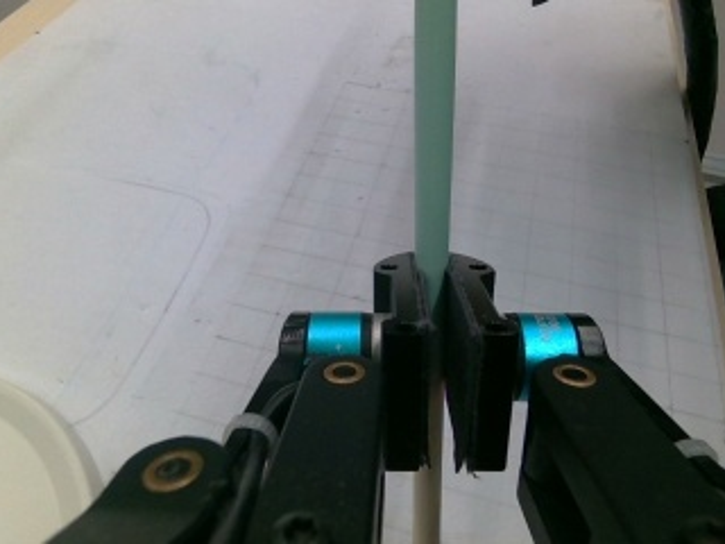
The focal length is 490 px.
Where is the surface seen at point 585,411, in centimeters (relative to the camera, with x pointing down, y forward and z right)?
(1.8, 6.2, 2.9)

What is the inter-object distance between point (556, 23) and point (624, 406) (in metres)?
0.43

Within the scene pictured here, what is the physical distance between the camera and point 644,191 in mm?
295

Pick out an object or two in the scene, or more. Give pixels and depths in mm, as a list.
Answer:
- green shaft (433,137): 89 mm

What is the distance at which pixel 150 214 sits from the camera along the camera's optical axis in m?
0.29

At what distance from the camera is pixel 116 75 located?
367 millimetres

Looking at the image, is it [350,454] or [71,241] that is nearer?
[350,454]

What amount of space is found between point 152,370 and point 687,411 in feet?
0.81

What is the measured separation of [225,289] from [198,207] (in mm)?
62

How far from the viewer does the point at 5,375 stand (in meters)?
0.23

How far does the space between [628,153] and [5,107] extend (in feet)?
1.40

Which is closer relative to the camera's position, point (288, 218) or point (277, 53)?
point (288, 218)

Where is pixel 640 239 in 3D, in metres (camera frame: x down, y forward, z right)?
(-0.019, 0.273, 0.158)

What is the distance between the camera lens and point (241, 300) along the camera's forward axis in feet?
0.83

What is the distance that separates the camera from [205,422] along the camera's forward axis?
21.7 centimetres

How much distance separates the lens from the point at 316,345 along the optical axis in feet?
0.27

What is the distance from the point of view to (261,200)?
29.2 cm

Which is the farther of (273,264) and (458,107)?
(458,107)
